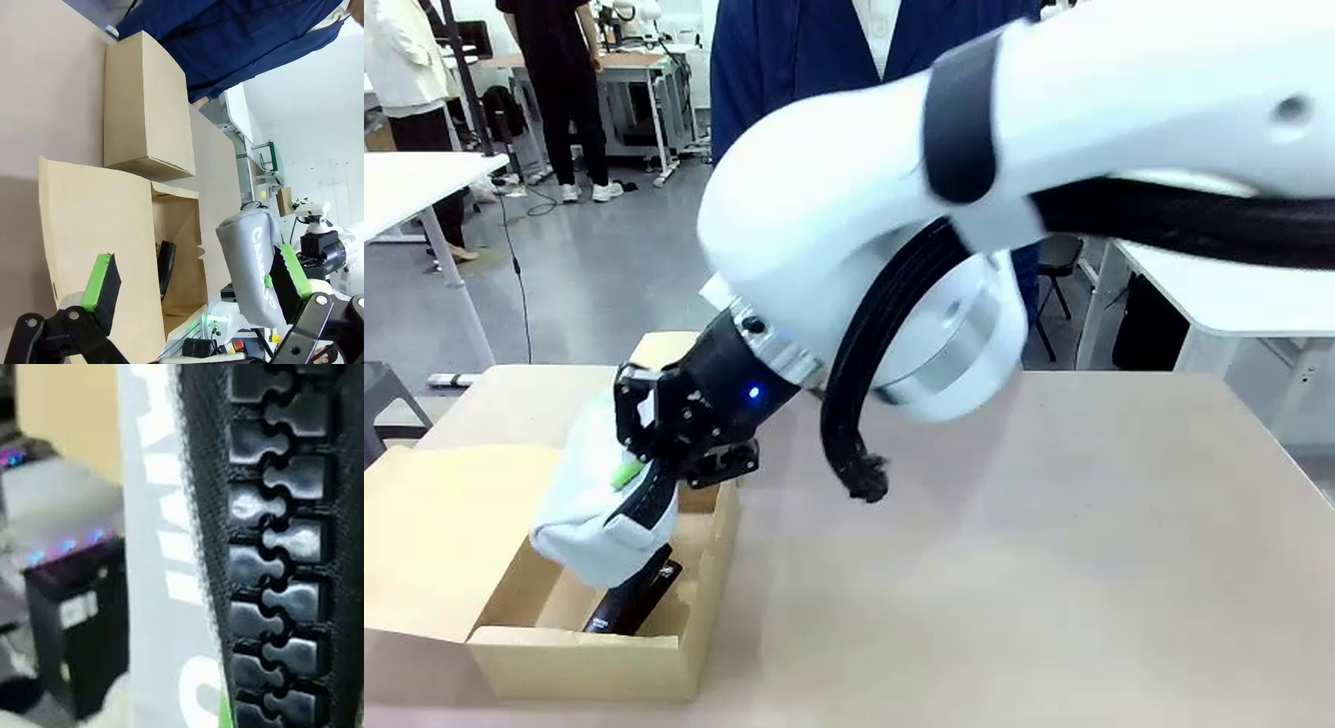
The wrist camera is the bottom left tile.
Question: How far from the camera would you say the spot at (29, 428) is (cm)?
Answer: Approx. 43.8 cm

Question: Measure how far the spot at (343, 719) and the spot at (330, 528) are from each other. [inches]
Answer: Approx. 1.1 in

